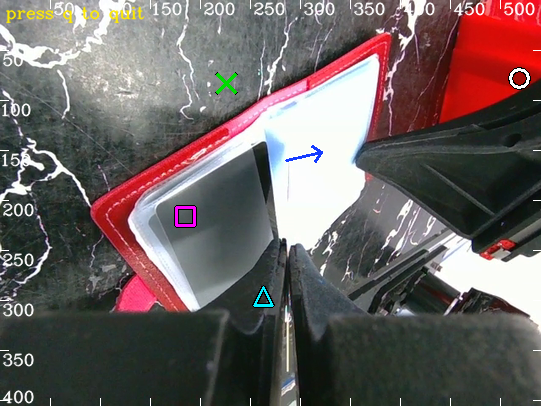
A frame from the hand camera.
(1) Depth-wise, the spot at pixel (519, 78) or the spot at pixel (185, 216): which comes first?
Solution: The spot at pixel (185, 216)
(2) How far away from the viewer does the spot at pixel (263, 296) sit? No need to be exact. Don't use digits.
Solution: Nine centimetres
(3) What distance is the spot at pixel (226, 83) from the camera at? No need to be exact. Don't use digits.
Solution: Fourteen centimetres
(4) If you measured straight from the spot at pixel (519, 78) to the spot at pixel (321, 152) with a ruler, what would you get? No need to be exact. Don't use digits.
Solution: Fifteen centimetres
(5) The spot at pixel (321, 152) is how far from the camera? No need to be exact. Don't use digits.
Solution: Nineteen centimetres
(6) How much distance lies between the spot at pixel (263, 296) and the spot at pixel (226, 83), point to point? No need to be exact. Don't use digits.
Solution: Nine centimetres
